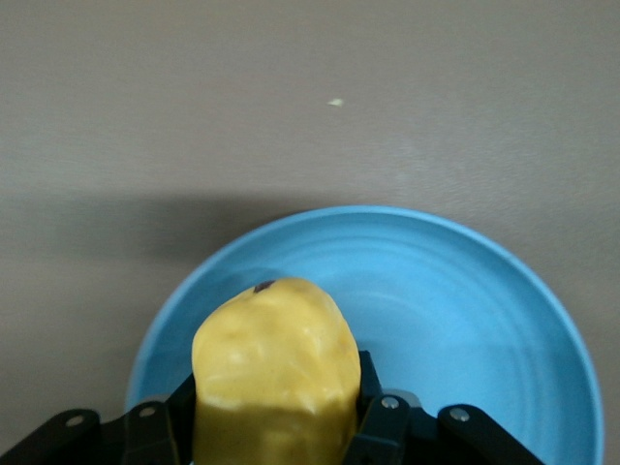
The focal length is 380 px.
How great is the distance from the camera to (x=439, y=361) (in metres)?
0.166

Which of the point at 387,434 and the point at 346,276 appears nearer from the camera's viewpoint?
the point at 387,434

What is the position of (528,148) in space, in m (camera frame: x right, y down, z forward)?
(0.096, -0.038, 0.166)

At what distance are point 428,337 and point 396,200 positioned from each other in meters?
0.063

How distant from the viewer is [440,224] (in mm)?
152

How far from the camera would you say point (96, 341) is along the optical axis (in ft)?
0.587

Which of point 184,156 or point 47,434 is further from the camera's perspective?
point 184,156

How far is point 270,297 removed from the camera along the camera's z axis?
0.130 metres

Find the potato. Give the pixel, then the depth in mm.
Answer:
[274,358], 118 mm

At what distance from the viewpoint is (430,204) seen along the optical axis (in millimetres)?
169

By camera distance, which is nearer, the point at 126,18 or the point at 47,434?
the point at 47,434

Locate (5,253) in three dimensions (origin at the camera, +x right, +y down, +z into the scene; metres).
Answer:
(-0.147, 0.009, 0.178)

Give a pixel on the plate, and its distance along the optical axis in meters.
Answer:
[464,292], 0.159 meters

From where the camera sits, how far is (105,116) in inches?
6.75

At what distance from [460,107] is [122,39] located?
0.156 metres

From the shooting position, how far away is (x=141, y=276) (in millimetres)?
176

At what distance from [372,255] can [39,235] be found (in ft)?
0.513

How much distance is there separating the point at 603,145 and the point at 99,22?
0.233 metres

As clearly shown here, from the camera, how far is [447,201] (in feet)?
0.554
